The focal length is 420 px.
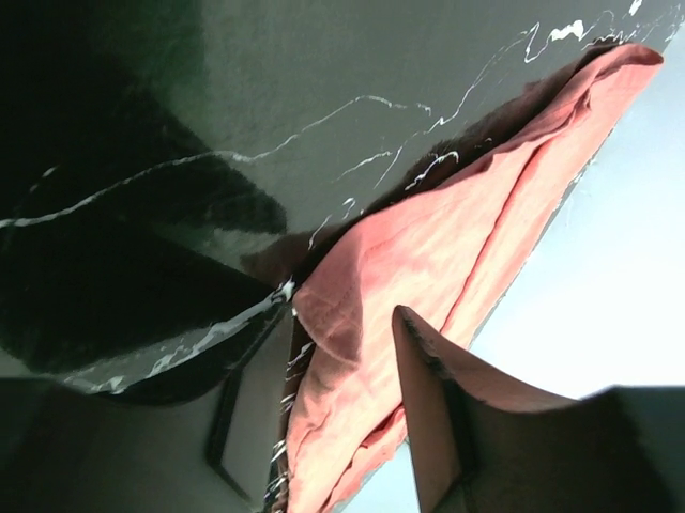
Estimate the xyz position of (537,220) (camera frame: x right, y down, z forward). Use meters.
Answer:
(0.196, -0.040, 0.420)

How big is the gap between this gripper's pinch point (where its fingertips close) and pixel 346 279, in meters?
0.013

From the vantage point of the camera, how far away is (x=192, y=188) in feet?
0.292

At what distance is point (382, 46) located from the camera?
0.352 feet

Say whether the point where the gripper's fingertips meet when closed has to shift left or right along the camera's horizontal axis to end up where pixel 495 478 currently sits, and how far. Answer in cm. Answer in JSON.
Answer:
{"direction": "right", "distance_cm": 2.3}

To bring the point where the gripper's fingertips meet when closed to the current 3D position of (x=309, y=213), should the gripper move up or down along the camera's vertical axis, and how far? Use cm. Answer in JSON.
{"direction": "up", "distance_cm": 3.4}

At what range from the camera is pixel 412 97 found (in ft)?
0.433

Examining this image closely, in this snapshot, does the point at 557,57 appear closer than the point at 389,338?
Yes

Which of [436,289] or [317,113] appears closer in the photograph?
[317,113]

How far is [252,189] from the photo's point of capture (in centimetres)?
10.3

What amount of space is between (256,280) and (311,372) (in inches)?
2.88

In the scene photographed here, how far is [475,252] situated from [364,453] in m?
0.315

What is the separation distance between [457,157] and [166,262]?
0.139 meters

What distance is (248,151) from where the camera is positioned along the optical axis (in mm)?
95

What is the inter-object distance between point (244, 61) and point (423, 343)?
0.074m

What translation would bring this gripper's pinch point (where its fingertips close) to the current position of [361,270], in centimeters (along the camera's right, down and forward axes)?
(0.8, -1.5, 0.7)

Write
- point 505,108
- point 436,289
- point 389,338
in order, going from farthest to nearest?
point 436,289 → point 389,338 → point 505,108

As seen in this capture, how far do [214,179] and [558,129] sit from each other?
20.7cm

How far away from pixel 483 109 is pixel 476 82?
0.071 ft

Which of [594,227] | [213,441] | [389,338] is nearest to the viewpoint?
[213,441]

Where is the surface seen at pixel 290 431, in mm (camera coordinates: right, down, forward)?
(-30, 97, 236)

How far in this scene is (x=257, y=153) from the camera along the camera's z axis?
9.7cm

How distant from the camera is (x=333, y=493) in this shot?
53.2 cm

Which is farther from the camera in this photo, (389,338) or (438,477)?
(389,338)

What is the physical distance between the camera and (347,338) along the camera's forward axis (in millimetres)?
145

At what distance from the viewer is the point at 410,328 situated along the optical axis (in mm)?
117

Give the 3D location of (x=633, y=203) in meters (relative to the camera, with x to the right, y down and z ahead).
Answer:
(0.366, -0.072, 0.523)
